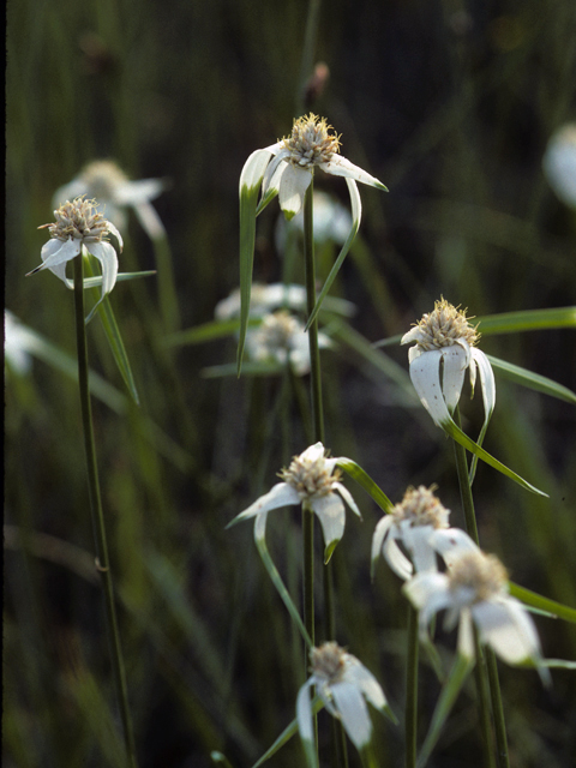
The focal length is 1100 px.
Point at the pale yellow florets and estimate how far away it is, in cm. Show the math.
Position in the image: (78, 222)
Edges: (39, 227), (107, 222)
Size in pixels = sqrt((107 - 39)^2 + (227 - 222)^2) = 68 px
Actual size ≈ 1.5 cm
Depth = focal length * actual size / size in pixels = 1100 * 1.5 / 68 = 24.3 cm
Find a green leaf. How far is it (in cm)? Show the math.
Position in the image: (343, 251)
Edges: (307, 329), (355, 184)
Size in pixels = sqrt((355 - 307)^2 + (329 - 184)^2) = 153 px
Actual size ≈ 3.4 cm
Depth = focal length * actual size / size in pixels = 1100 * 3.4 / 153 = 24.4 cm
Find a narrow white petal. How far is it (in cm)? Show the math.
Position in the image: (430, 385)
Edges: (423, 354), (441, 426)
Size in pixels = sqrt((441 - 423)^2 + (426 - 354)^2) = 74 px
Actual size ≈ 1.6 cm
Depth = focal length * actual size / size in pixels = 1100 * 1.6 / 74 = 23.8 cm
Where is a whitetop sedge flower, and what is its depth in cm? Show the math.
Position in the image: (301, 165)
Edges: (241, 173), (381, 181)
Size in pixels = sqrt((381 - 241)^2 + (181 - 173)^2) = 140 px
Actual size ≈ 3.1 cm
Depth = focal length * actual size / size in pixels = 1100 * 3.1 / 140 = 24.4 cm
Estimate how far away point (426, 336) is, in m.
0.249
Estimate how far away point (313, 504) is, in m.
0.236
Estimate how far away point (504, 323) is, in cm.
27.1
